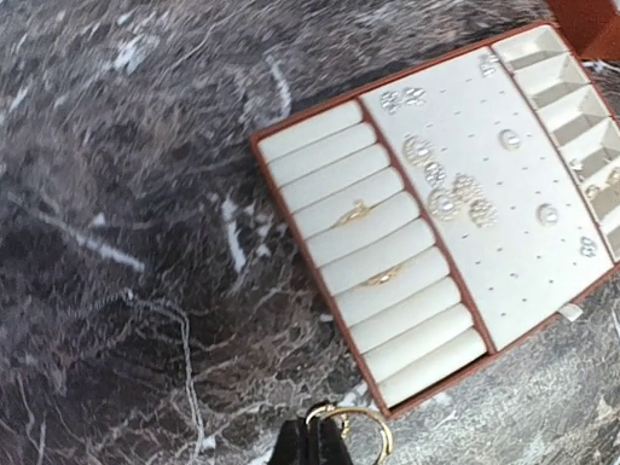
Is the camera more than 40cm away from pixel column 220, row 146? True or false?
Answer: false
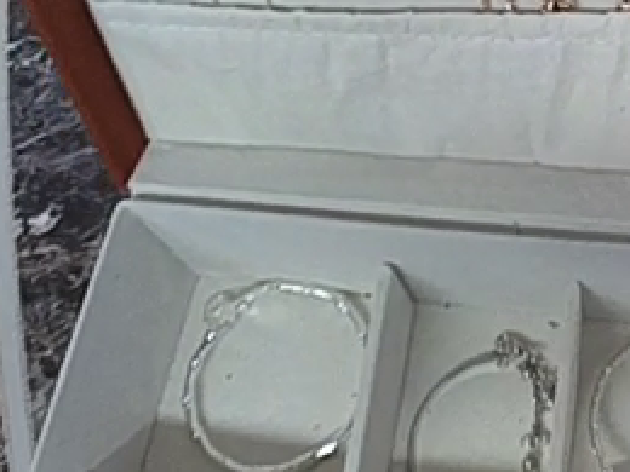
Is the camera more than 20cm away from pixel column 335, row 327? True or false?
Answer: true
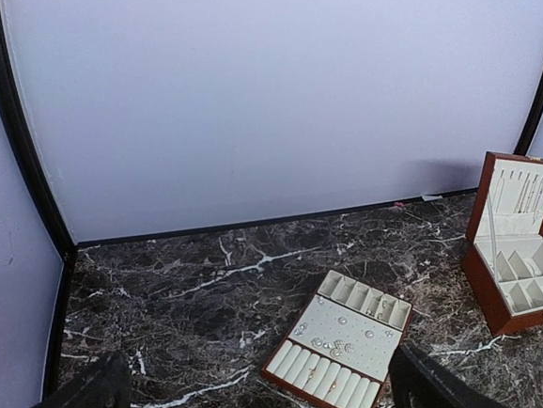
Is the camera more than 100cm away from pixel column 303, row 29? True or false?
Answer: false
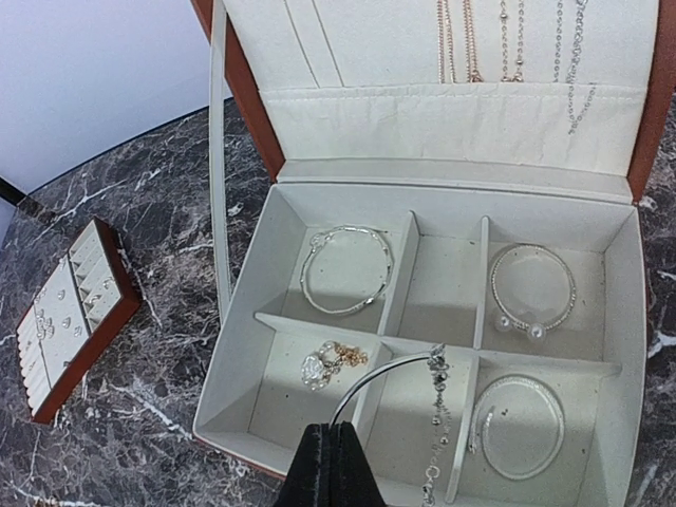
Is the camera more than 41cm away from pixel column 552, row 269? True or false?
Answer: false
